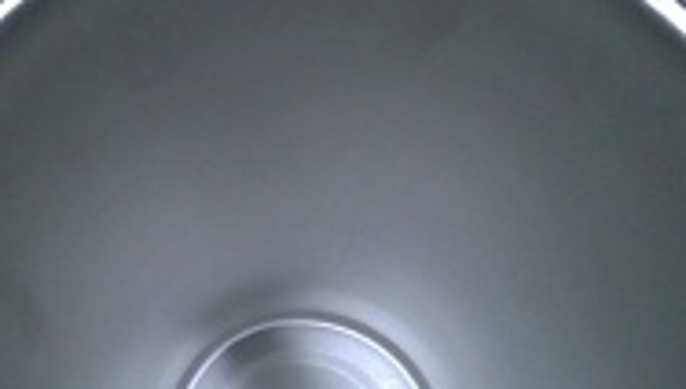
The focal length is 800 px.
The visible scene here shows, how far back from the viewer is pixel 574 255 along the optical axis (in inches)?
3.66

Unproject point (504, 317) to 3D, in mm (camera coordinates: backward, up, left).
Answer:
(-103, -15, -19)

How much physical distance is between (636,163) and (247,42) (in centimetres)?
4.2

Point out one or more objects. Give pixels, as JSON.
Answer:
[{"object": "cup", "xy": [343, 262]}]

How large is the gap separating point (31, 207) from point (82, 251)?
11 millimetres

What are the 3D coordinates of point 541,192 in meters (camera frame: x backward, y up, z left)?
(-0.095, 0.000, -0.022)

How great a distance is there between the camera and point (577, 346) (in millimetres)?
92

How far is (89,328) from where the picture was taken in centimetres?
9.5

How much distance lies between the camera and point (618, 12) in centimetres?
8.0

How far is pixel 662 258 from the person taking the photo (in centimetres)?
8.3

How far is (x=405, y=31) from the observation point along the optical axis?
0.092 meters

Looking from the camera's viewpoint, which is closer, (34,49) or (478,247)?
(34,49)

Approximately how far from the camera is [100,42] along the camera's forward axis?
3.26 inches

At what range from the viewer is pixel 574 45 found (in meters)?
0.085

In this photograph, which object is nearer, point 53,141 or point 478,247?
point 53,141

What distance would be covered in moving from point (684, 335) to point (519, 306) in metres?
0.024

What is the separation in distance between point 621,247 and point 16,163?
0.063 meters
